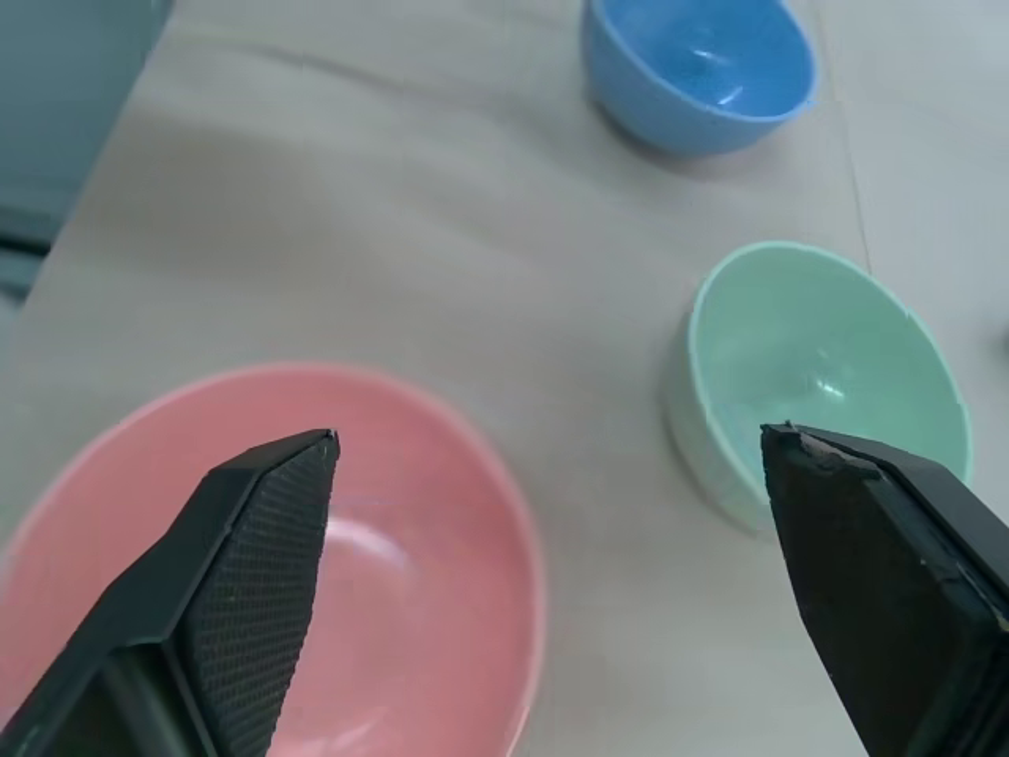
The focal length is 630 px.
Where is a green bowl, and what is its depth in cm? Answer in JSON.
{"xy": [796, 338], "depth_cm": 28.3}
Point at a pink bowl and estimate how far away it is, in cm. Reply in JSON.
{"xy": [421, 653], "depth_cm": 20.6}
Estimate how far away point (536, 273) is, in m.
0.288
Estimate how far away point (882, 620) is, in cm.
6.9
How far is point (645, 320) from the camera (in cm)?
29.6
